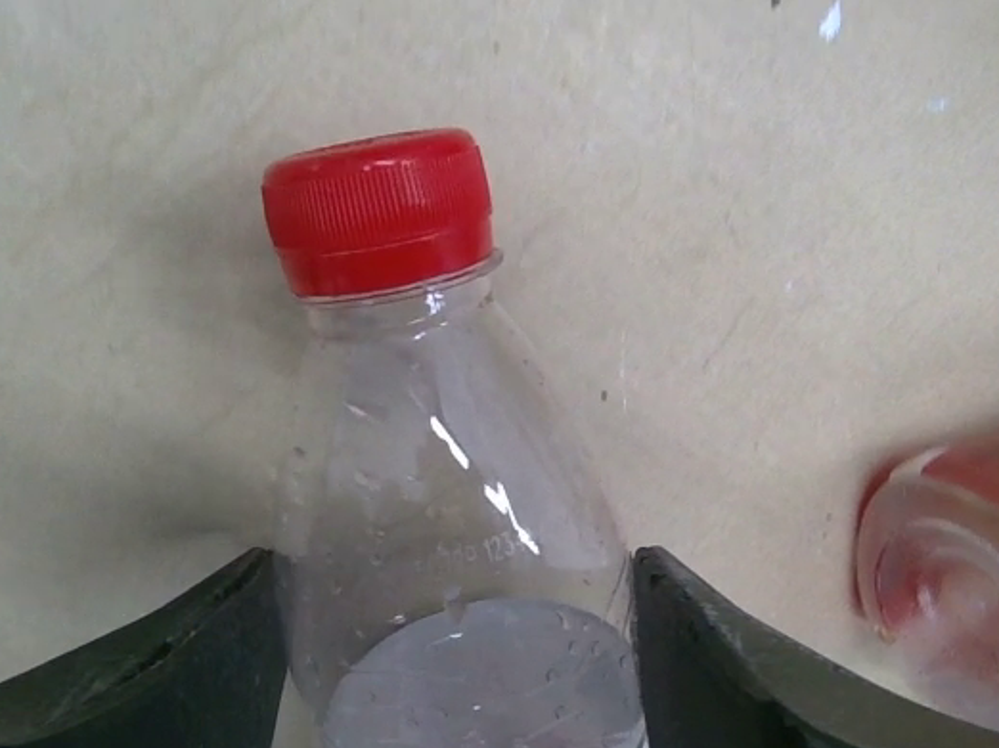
length (the red cap at pixel (376, 201)) - 0.03 m
estimated width of the red cap at pixel (376, 201) - 0.02 m
